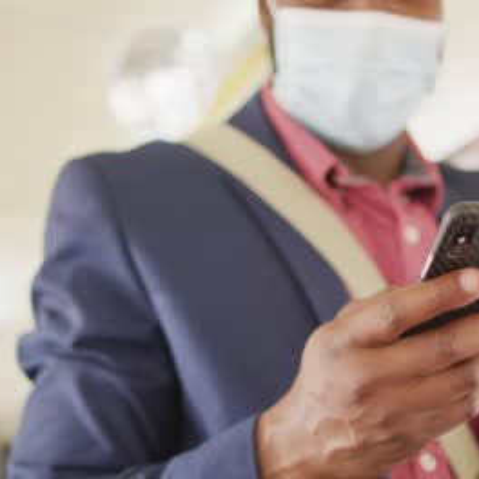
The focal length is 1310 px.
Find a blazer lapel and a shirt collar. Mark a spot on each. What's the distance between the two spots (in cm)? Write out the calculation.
Blazer lapel: at (287, 234), depth: about 103.2 cm
Shirt collar: at (338, 173), depth: about 109.9 cm
Gap in the image plane: about 6.6 cm
Depth gap = 109.9 - 103.2 = 6.7 cm
Distance = sqrt(gap in the image plane^2 + depth gap^2) = sqrt(6.6^2 + 6.7^2) = 9.4 cm
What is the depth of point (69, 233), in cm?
101.0
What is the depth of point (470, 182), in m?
1.223
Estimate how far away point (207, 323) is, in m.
0.983
